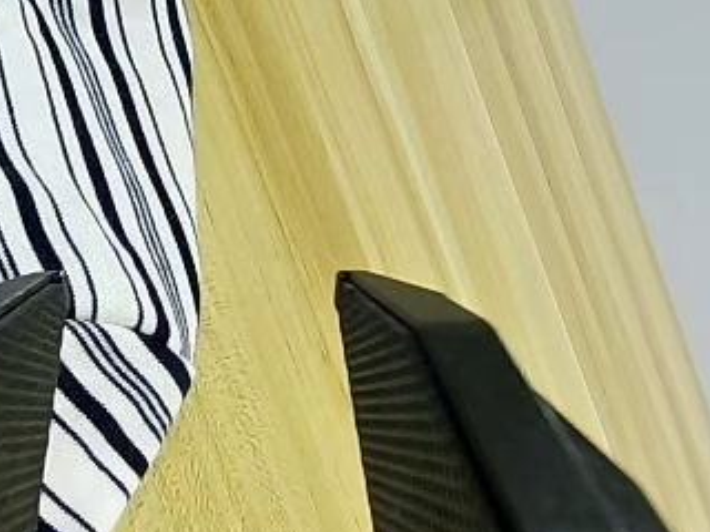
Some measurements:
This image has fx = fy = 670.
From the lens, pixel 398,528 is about 8 cm away.
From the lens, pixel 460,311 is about 8 cm away.
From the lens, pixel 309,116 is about 24 cm away.
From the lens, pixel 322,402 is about 20 cm away.
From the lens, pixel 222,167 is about 19 cm away.
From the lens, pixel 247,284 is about 19 cm away.
